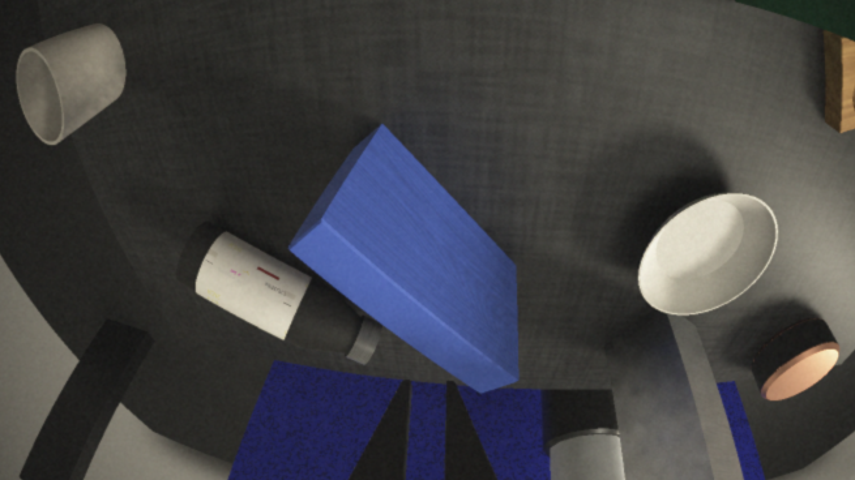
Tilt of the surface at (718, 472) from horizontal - 89°
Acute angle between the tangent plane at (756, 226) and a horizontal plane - 45°
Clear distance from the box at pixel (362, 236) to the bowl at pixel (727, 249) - 6.5 cm
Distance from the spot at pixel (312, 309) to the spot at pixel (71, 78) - 19.0 cm
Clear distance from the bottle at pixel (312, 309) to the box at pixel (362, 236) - 6.8 cm
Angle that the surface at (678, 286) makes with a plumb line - 47°
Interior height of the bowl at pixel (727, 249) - 1.6 cm
